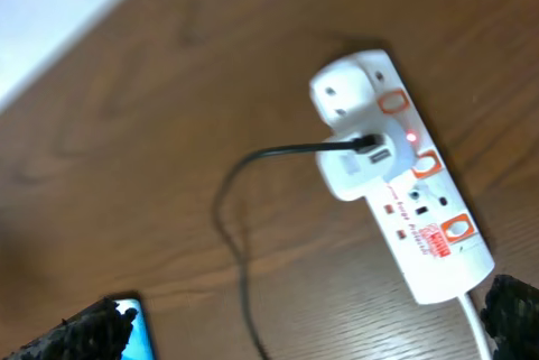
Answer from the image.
Q: How far do the arm's fingertips sit from the phone?
A: Distance from the claw tips to the phone is estimated at 41.2 cm.
